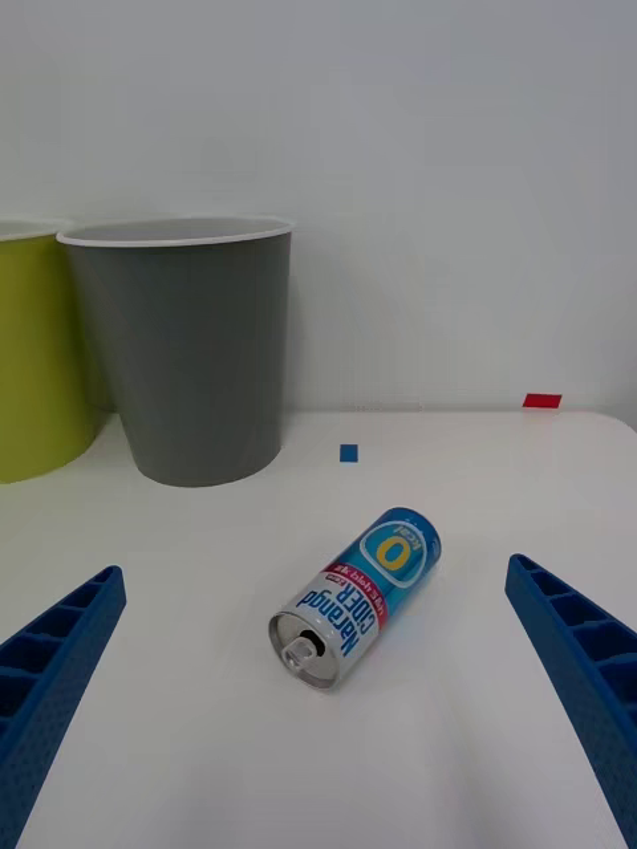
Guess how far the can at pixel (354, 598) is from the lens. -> The can at pixel (354, 598) sits about 30.8 centimetres away.
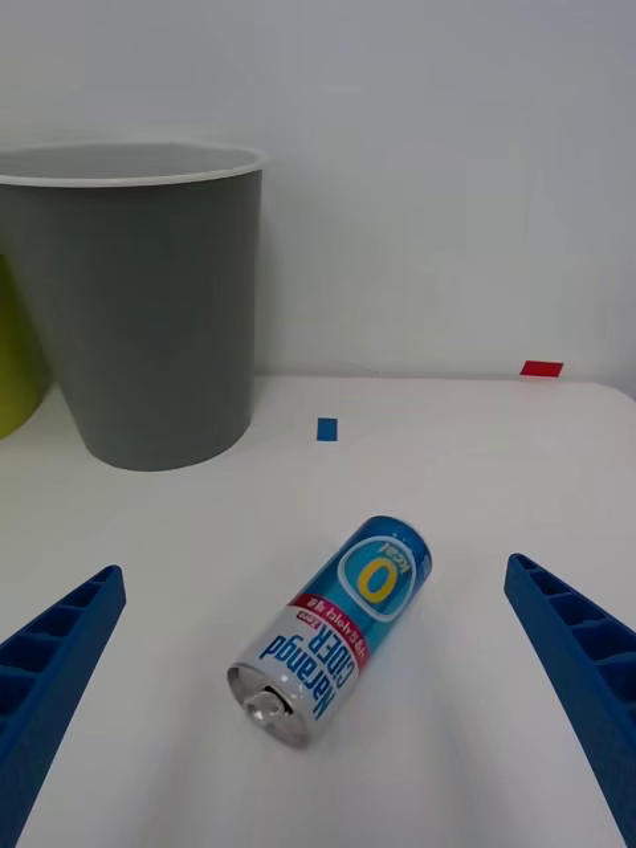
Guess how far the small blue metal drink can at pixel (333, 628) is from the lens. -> The small blue metal drink can at pixel (333, 628) sits about 26.1 centimetres away.
